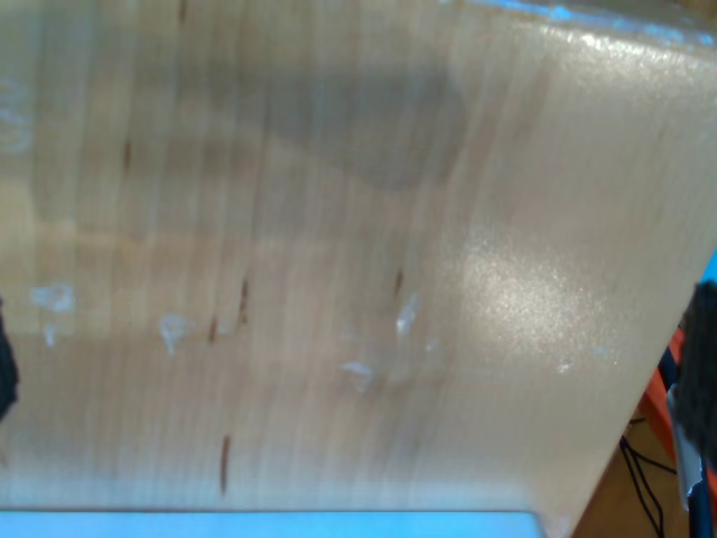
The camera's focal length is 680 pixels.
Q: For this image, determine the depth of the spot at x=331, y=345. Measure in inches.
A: It's roughly 5.0 in from the lens.
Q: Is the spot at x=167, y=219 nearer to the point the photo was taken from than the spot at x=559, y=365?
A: Yes.
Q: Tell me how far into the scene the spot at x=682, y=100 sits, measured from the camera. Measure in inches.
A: Maybe 4.4 in.
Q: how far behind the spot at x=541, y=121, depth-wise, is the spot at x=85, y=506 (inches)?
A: 1.1 in more distance.
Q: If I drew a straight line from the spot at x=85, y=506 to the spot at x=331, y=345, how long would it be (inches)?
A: That's roughly 2.4 in.
